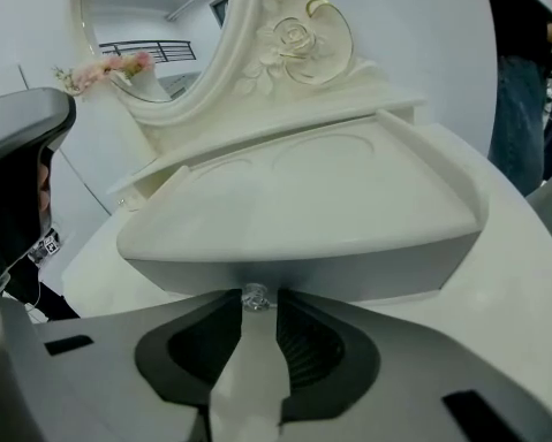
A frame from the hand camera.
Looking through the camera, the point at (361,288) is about 9.3 centimeters away.
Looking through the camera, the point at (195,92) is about 26.3 centimeters away.
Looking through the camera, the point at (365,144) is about 11.6 centimeters away.
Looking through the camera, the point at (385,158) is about 9.9 centimeters away.
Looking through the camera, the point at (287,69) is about 22.1 centimeters away.
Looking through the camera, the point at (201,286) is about 12.3 centimeters away.
